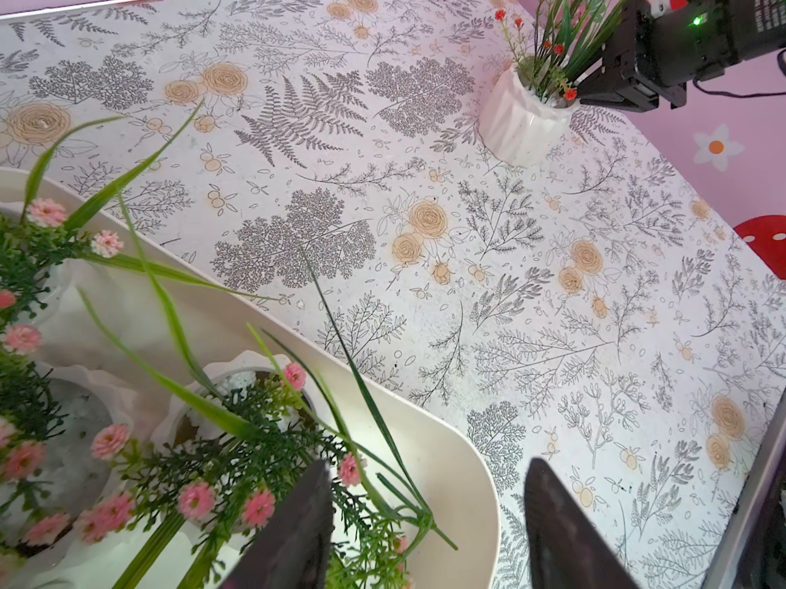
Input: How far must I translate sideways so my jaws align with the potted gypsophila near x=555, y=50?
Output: Right: 11.6 centimetres.
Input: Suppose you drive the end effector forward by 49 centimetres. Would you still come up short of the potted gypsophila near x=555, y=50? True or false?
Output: False.
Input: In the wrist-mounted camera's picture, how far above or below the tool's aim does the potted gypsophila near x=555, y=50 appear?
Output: Up: 7.6 centimetres.
